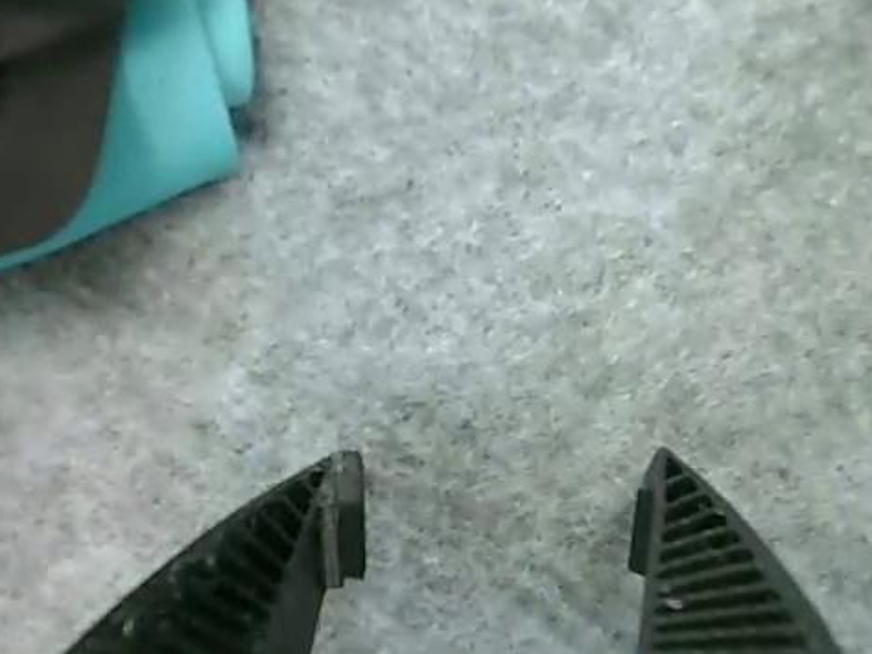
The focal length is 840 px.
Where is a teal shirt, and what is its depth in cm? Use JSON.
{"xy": [168, 111], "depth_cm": 10.5}
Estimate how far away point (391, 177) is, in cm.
12.4
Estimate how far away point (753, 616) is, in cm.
9.0
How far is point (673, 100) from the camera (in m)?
0.126
